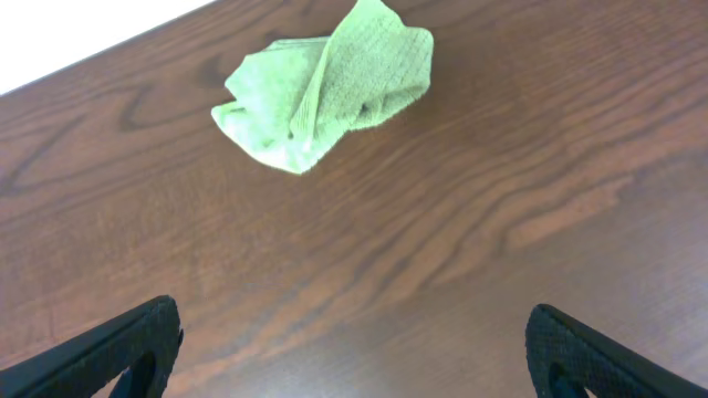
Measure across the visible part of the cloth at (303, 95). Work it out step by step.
True size ≈ 18.6 cm
Edges: (234, 140), (411, 27)
Size in the image = √((411 − 234)² + (140 − 27)²) = 210 px
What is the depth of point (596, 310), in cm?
27.2
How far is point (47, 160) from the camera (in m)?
0.350
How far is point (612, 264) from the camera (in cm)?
27.7
